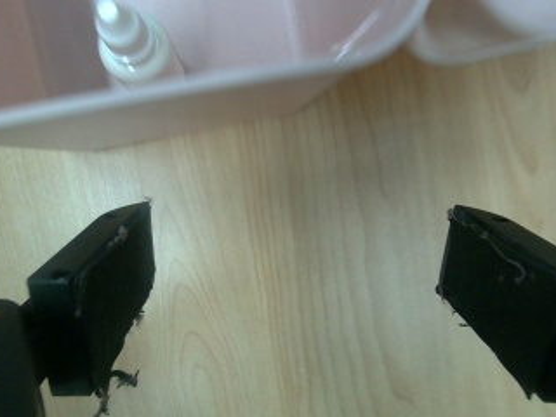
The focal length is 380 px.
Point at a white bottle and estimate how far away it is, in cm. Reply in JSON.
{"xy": [139, 56], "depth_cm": 14.9}
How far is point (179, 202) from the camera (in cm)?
21.7
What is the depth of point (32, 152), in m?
0.208
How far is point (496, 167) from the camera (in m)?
0.227
